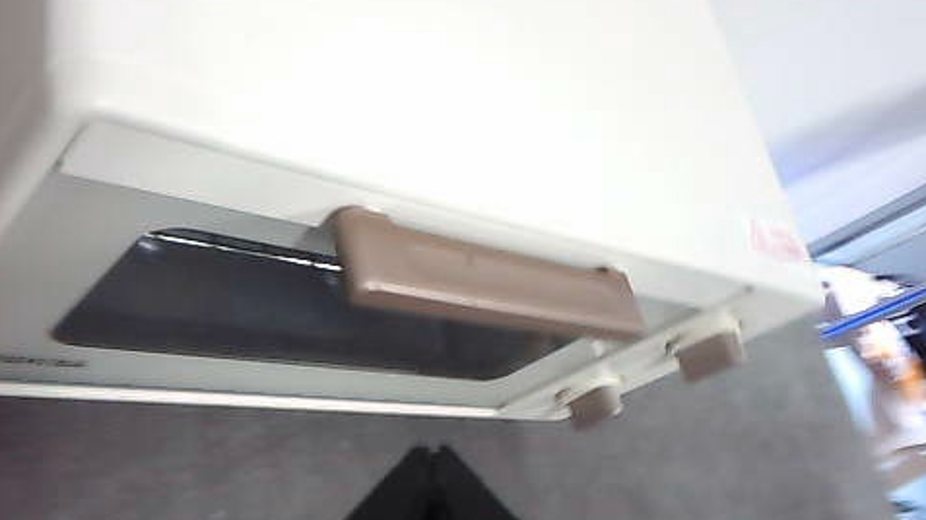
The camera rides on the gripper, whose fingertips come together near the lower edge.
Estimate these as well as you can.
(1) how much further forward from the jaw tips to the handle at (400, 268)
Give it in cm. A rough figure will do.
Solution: 13 centimeters forward.
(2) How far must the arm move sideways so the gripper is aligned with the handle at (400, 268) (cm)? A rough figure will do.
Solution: It comes to 1 centimeter to the left.
